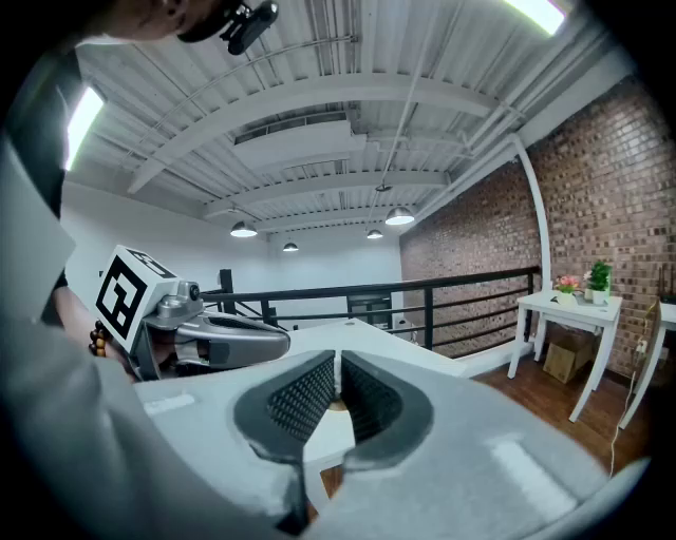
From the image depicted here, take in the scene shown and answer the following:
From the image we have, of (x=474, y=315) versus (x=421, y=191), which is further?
(x=421, y=191)

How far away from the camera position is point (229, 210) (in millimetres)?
2621

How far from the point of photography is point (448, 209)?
9.531 ft

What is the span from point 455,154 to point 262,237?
601.1 cm

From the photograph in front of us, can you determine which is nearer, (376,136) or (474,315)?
(376,136)

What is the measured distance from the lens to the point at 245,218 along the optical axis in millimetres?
4368

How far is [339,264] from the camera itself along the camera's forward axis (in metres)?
6.021

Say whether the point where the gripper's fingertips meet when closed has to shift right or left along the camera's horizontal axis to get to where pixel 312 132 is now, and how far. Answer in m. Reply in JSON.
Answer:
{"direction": "left", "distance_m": 0.283}

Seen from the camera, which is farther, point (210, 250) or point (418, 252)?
point (418, 252)

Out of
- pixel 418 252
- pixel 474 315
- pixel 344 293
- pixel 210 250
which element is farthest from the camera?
pixel 418 252

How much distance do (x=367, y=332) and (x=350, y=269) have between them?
5.174m

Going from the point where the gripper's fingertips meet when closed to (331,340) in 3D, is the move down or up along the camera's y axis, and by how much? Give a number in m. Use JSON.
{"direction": "down", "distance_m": 0.312}

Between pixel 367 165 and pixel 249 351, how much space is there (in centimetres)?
324.3

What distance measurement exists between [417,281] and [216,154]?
125.44 inches

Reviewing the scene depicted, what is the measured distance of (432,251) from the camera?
12.540 feet

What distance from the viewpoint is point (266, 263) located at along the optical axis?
229.93 inches

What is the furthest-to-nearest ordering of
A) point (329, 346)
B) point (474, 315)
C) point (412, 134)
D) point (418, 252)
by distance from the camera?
point (418, 252) > point (474, 315) > point (412, 134) > point (329, 346)

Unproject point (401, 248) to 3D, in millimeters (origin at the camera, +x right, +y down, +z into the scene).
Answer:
(2553, -941, 6138)

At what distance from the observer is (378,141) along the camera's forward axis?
167.1 centimetres

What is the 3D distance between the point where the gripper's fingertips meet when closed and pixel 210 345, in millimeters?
101

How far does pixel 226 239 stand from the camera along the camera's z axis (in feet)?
12.790

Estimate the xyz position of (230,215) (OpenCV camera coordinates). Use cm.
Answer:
(-308.4, -161.5, 396.0)

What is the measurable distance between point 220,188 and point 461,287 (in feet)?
17.435

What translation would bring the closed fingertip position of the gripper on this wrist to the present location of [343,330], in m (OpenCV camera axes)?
(0.041, 0.305, 0.830)

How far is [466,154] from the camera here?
1.628 meters

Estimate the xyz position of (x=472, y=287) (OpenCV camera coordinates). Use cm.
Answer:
(245.1, 28.6, 241.4)

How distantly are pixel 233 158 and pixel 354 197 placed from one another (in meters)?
2.831
